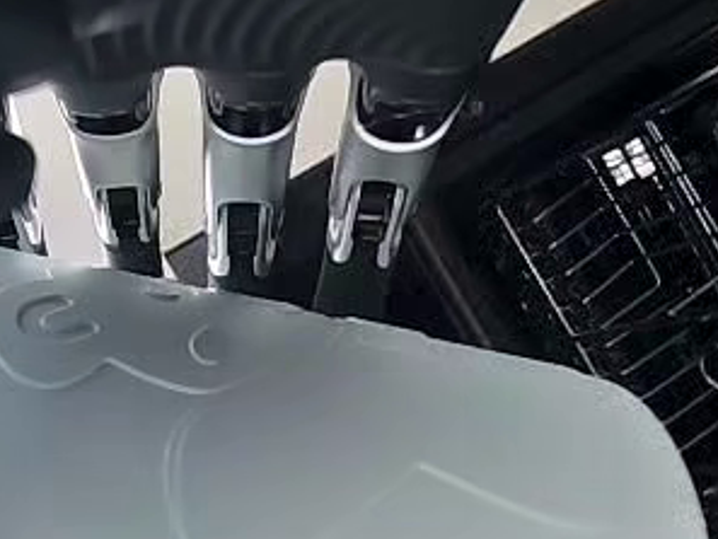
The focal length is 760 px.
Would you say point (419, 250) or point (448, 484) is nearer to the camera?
point (448, 484)

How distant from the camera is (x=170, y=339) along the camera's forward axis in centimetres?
11.0

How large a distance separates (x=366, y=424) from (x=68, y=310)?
47 millimetres

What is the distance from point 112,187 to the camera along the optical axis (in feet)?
0.478

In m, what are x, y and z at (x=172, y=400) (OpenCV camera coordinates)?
(-0.025, 0.018, 0.103)

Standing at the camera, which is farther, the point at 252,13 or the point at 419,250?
the point at 419,250

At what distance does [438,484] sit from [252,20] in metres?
0.070

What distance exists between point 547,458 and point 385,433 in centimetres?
2.5

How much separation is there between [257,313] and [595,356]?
352 millimetres

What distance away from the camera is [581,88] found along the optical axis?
0.431 meters

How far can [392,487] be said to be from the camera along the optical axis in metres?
0.110

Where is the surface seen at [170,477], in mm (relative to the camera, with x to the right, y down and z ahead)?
(-25, 28, 97)

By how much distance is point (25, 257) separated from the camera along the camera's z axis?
0.366 feet

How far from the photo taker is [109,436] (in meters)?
0.098

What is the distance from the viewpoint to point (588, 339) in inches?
17.24

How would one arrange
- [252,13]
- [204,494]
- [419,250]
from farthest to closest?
[419,250], [204,494], [252,13]

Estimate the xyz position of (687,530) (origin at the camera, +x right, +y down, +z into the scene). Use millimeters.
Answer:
(49, 41, 127)

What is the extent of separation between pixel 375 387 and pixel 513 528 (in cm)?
2.8

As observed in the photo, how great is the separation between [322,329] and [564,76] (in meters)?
0.339

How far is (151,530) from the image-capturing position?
0.095 m

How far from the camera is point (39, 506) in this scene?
0.303 ft

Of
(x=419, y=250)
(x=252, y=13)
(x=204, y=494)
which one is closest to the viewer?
(x=252, y=13)
